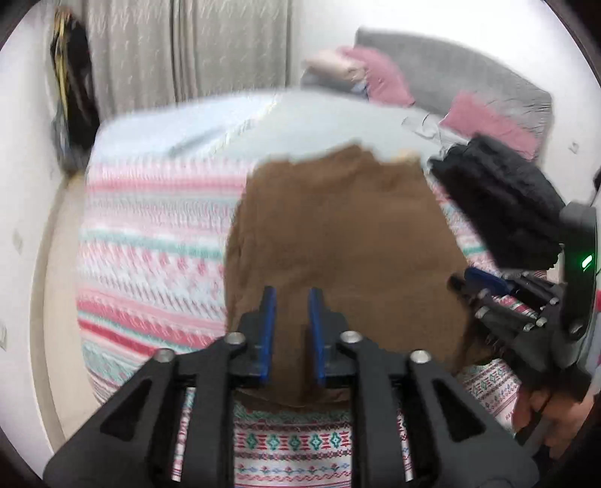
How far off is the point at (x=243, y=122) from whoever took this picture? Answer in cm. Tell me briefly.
Along the camera's viewing axis, the point at (x=243, y=122) is 71.6 cm out.
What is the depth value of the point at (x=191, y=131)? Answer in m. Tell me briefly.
The distance between the lens and the point at (x=191, y=131) is 0.659 m.
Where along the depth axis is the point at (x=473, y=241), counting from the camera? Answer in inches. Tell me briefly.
The point at (x=473, y=241) appears at a camera distance of 11.8 in.
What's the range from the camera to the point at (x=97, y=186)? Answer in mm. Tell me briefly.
The distance from the camera to the point at (x=97, y=186) is 390 mm.
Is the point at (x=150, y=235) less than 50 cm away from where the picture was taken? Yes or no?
Yes.
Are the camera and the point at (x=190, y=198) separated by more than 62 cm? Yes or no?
No.
